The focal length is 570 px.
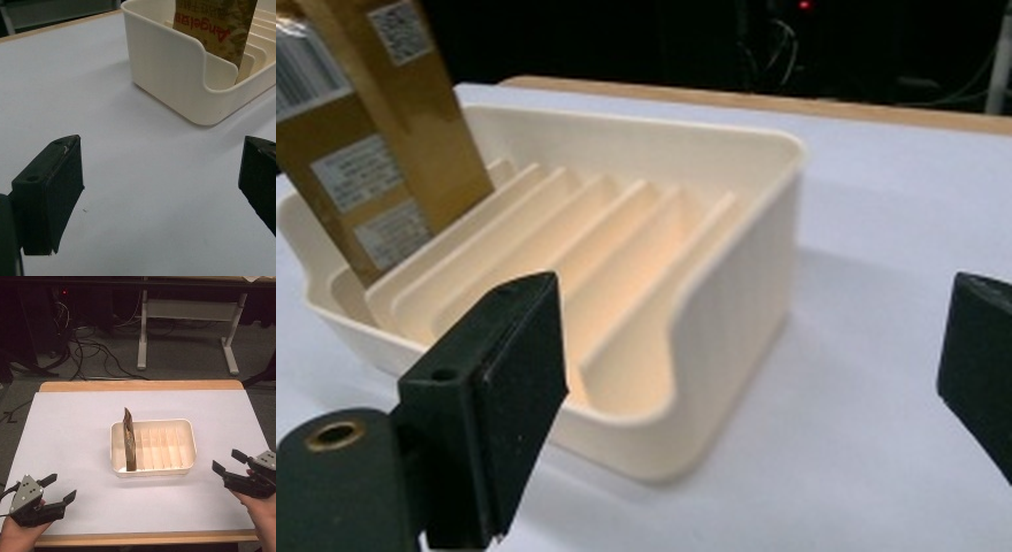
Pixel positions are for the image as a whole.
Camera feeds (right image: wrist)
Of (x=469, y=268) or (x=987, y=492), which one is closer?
(x=987, y=492)

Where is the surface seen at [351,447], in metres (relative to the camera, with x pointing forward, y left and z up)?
(0.067, 0.033, -0.019)

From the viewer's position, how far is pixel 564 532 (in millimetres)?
227

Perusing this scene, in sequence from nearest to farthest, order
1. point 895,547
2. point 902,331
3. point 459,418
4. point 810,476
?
point 459,418 < point 895,547 < point 810,476 < point 902,331

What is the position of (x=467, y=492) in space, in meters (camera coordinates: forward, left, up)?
(0.073, 0.022, -0.027)

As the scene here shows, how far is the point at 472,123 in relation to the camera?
353mm

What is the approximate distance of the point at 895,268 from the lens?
0.304 metres

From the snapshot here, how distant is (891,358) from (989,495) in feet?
0.243

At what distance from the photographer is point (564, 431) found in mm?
224

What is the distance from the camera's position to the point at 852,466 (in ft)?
0.721

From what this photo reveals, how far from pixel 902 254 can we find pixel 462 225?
0.239 m

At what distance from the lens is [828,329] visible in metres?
0.279

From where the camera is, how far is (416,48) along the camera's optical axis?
27.2 cm

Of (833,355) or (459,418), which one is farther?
(833,355)

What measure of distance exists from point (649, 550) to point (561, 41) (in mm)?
1512

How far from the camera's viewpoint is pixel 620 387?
211mm

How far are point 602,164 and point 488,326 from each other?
0.242m

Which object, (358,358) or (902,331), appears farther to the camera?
(358,358)

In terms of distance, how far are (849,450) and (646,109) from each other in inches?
15.50

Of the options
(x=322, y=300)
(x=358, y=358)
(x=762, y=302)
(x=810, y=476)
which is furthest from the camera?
(x=358, y=358)

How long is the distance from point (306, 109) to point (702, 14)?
57.23 inches

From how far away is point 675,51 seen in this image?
1.561 m

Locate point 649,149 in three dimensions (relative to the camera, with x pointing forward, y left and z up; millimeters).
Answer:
(295, -4, 65)
